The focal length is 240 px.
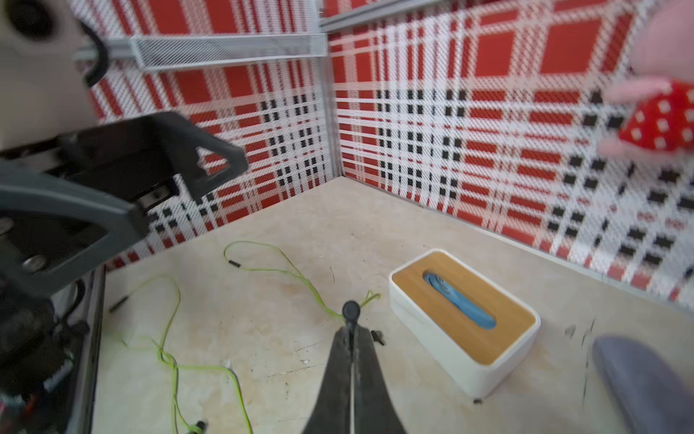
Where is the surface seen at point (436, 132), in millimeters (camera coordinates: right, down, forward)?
(225, -194, 628)

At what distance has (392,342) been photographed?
0.37 m

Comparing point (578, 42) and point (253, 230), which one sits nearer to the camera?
point (578, 42)

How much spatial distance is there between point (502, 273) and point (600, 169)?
0.757 feet

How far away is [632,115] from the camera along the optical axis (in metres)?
0.31

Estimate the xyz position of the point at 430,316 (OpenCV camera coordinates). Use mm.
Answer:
(111, 131, 331)

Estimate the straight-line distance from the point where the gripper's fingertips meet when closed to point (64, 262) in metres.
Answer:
0.15

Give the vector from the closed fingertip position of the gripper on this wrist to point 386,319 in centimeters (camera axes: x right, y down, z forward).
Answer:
(6.1, 11.3, 30.5)

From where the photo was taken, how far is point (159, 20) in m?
0.54

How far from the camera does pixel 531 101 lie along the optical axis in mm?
452

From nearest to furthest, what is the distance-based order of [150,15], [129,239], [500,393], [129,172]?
1. [129,239]
2. [129,172]
3. [500,393]
4. [150,15]

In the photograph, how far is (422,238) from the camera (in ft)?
1.91

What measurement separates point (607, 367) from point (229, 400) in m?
0.47

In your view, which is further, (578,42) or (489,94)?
(489,94)

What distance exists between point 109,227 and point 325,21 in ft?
2.80

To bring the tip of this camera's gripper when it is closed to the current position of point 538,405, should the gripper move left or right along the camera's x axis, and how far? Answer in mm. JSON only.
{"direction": "right", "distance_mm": 224}

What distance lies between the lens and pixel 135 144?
171 millimetres

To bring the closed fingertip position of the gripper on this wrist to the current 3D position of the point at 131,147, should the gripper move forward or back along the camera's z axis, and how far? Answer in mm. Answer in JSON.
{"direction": "forward", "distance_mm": 74}

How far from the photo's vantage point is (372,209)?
71.6 cm

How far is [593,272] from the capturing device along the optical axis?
46.9 cm

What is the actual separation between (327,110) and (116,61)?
0.56 metres

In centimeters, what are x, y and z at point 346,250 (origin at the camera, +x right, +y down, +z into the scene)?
(-0.7, 8.1, 56.3)

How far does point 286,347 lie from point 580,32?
0.65m

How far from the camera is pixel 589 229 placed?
1.502 ft

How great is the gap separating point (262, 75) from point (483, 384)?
822 millimetres

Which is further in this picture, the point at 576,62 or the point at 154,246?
the point at 154,246

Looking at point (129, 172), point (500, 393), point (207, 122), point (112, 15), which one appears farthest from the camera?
point (207, 122)
